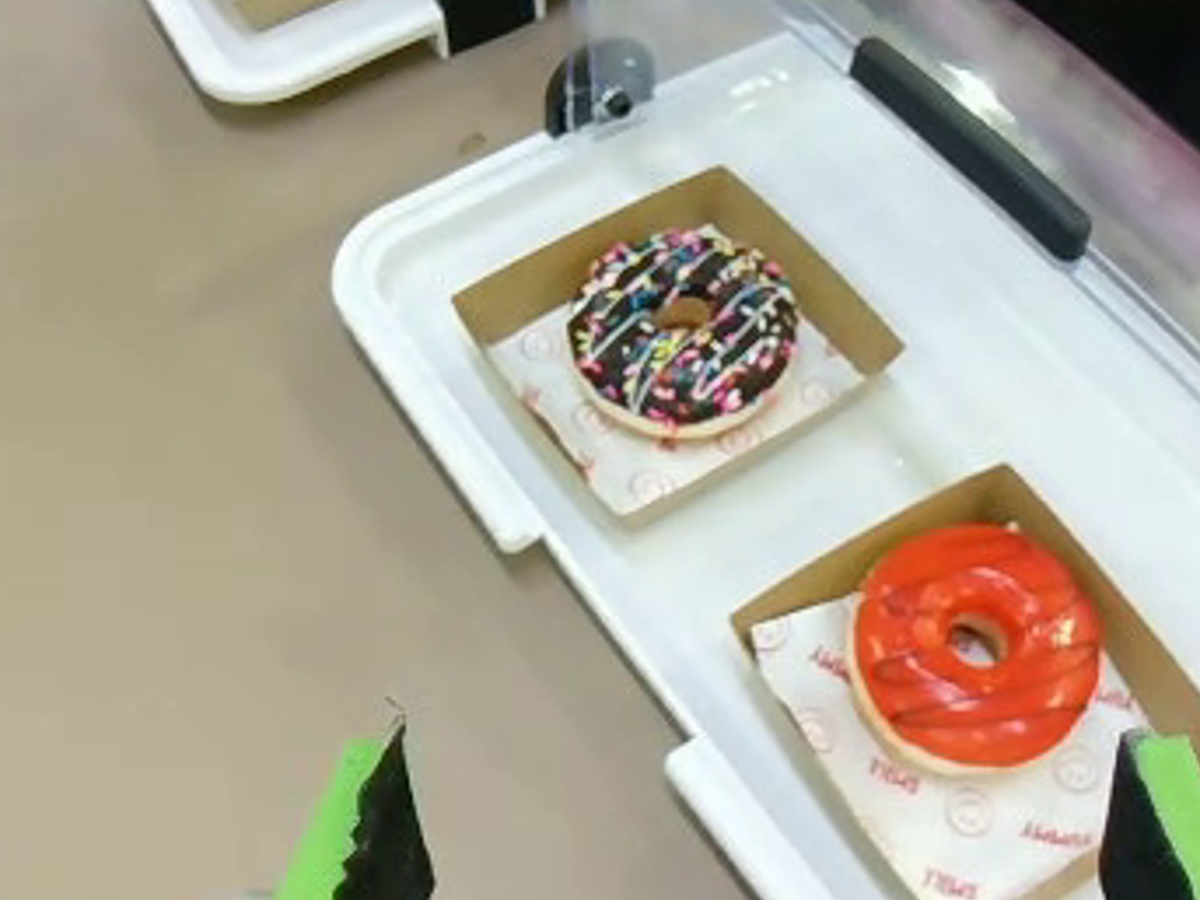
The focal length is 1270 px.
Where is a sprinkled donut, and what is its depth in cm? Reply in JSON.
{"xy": [683, 316], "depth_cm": 51.1}
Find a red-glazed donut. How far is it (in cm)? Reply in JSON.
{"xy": [988, 583], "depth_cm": 44.8}
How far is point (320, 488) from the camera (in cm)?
49.9
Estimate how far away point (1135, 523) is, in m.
0.507
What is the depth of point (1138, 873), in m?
0.121
